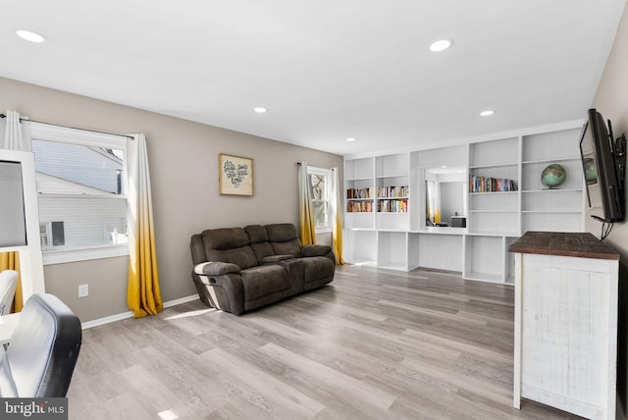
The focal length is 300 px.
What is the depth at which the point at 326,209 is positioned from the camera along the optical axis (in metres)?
6.52

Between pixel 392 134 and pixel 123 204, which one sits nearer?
pixel 123 204

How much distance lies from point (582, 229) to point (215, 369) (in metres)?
5.06

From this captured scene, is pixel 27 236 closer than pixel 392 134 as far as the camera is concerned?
Yes

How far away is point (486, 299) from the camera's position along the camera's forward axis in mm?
3936

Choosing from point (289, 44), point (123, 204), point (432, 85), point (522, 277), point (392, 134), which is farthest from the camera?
point (392, 134)

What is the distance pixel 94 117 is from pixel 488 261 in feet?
19.7

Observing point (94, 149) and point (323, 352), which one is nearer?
point (323, 352)

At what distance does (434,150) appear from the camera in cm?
573

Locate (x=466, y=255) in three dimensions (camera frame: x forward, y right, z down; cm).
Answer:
(517, 262, 78)

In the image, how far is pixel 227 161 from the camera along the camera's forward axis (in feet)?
14.6

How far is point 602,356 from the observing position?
1610 millimetres

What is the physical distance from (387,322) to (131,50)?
3354 millimetres

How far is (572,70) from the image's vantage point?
8.55 ft

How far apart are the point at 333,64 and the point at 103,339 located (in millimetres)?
3280

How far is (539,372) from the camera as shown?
179 cm

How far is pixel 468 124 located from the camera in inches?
169

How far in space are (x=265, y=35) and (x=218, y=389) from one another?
246 centimetres

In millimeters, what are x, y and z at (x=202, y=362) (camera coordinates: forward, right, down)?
(2416, -895, 1226)

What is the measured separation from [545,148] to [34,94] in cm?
641

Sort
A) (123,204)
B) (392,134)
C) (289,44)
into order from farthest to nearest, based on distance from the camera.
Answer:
(392,134)
(123,204)
(289,44)

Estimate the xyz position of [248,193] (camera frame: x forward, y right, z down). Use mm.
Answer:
(4746, -1030, -256)

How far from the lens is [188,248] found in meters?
4.05
